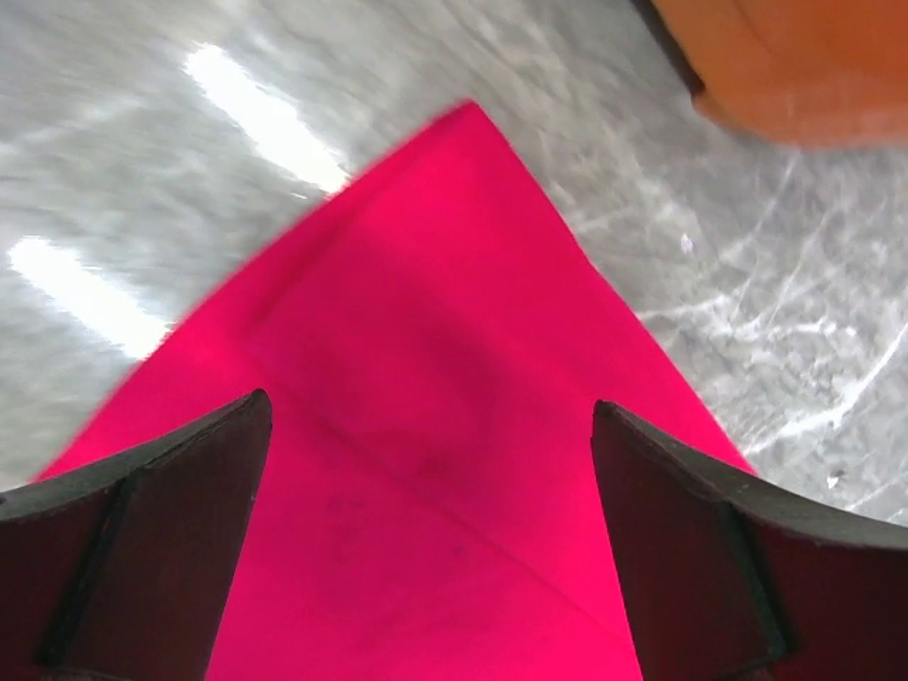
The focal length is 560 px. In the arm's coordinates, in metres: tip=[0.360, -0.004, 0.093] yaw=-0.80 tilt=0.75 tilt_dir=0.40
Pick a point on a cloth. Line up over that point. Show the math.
Cloth: at (433, 336)
Spot straight below the gripper: (377, 354)
Offset right in the picture ≈ 0.023 m
Offset up in the picture ≈ 0.006 m
Picture right, in the arm's axes = (cos(yaw), sin(yaw)) = (cos(-0.80), sin(-0.80)) = (0.697, -0.717)
Picture up, in the arm's axes = (-sin(yaw), cos(yaw)) = (0.717, 0.697)
Move = offset right × picture right + offset up × picture up = 0.023 × (0.697, -0.717) + 0.006 × (0.717, 0.697) = (0.020, -0.012) m
Goal = tip + move = (0.360, -0.004) + (0.020, -0.012) = (0.380, -0.016) m
Distance to move = √(0.020² + (-0.012)²) = 0.023 m
Already lined up (within 0.02 m)? 0.023 ≥ 0.02, so no
